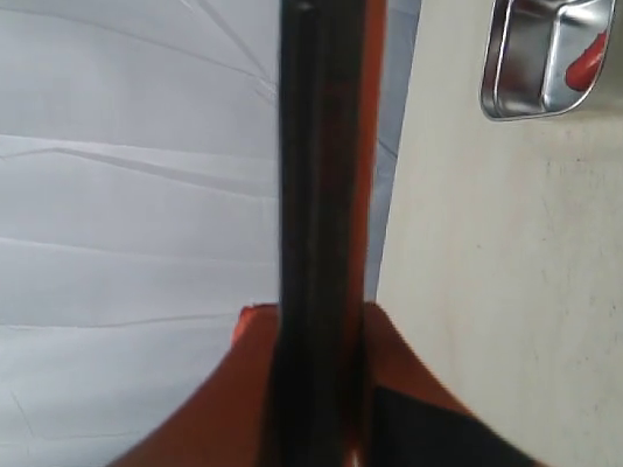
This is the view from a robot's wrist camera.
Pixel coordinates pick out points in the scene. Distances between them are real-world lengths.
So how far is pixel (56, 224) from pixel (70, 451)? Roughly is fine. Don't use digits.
twelve inches

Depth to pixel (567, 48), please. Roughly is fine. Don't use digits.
twenty-one inches

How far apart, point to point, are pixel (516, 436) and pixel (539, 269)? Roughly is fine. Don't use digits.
six inches

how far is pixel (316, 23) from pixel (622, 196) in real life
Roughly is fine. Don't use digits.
eighteen inches

